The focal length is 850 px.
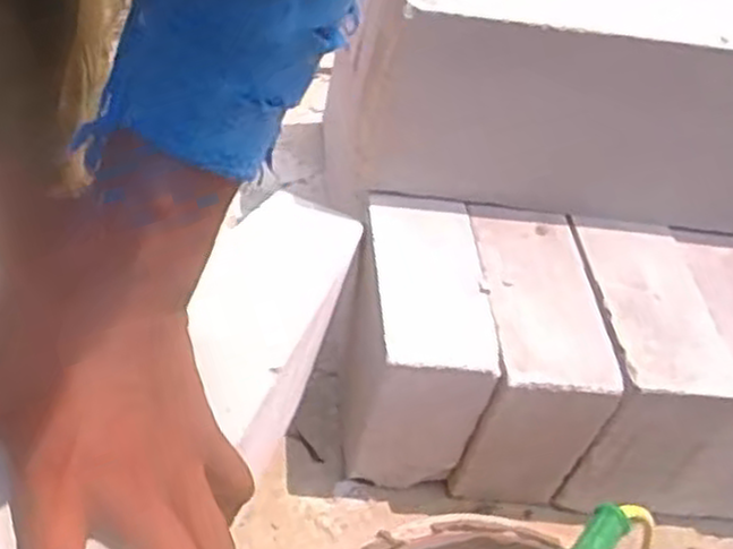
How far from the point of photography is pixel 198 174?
335mm

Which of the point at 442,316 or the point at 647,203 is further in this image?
the point at 647,203

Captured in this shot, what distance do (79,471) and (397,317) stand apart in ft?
1.519

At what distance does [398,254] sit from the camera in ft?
2.653

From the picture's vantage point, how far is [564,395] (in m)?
0.753

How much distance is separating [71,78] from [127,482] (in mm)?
272

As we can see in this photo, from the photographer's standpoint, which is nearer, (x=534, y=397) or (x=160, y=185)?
(x=160, y=185)

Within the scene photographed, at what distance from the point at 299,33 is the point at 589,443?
59.1 cm

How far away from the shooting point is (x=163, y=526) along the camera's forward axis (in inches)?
12.80

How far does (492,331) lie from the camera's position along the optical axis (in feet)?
2.535

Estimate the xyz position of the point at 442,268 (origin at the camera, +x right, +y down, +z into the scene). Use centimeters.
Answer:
(6.7, -0.6, 81.2)

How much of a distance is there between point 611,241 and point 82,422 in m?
0.665

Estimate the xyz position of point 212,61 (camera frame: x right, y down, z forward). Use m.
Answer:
(-0.059, -0.081, 0.313)

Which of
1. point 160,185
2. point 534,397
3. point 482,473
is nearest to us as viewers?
point 160,185

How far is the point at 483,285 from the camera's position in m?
0.806

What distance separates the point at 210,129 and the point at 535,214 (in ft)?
1.999

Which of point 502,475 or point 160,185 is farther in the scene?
point 502,475

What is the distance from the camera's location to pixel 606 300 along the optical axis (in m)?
0.821

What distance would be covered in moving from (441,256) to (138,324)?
0.509 meters

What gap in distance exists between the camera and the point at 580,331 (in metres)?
0.789

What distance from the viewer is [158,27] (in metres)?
0.319

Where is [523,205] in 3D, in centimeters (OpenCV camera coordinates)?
(15.3, -7.0, 88.4)

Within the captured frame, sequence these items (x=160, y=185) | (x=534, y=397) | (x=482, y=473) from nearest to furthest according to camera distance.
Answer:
(x=160, y=185), (x=534, y=397), (x=482, y=473)
